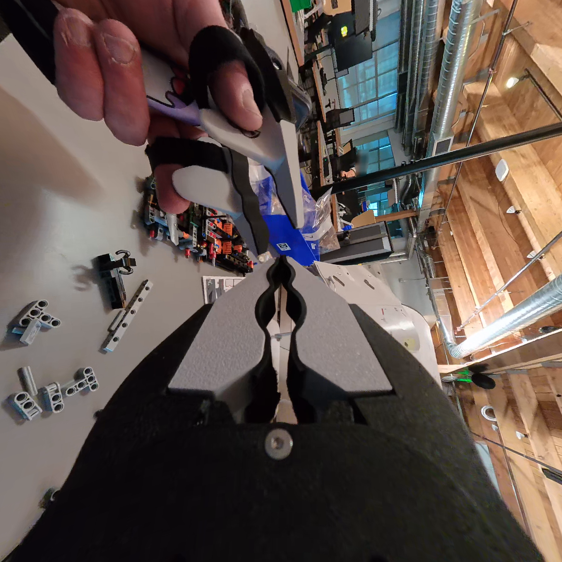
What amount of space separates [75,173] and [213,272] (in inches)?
8.55

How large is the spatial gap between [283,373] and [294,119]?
0.602 meters

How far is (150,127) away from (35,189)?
0.126 metres

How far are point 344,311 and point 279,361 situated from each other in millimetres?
566

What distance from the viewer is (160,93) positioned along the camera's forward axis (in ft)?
0.458

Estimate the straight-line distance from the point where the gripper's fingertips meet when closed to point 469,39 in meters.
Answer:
5.607

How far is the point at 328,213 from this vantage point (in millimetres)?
610

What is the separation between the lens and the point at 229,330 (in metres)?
0.082

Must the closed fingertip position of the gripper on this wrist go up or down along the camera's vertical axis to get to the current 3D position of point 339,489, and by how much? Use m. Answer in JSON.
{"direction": "down", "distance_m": 0.053}

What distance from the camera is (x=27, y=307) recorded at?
18.4cm

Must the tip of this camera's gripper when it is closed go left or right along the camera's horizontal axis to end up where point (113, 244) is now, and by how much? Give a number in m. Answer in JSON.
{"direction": "left", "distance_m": 0.181}

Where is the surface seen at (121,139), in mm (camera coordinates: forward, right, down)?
(147, -99, -88)

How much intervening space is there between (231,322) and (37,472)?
0.230m

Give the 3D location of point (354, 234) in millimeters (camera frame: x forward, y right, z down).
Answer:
(1017, 318, -200)

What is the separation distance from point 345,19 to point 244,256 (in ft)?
23.465

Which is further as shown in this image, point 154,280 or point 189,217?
point 189,217

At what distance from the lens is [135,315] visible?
258 mm

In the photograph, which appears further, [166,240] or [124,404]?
[166,240]

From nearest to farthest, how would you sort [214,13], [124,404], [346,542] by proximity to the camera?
[346,542] → [124,404] → [214,13]

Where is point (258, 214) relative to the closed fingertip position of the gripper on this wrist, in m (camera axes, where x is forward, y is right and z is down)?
(0.029, -0.018, -0.037)

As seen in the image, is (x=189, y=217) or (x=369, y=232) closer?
(x=189, y=217)

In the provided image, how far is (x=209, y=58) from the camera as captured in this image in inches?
4.95

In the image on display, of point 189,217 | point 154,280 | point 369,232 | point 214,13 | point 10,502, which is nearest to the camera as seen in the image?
point 214,13

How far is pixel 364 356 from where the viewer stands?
0.073 m

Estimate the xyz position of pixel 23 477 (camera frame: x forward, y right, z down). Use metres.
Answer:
(0.171, -0.187, 0.143)

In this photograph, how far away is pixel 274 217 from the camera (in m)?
0.547

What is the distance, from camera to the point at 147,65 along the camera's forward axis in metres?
0.136
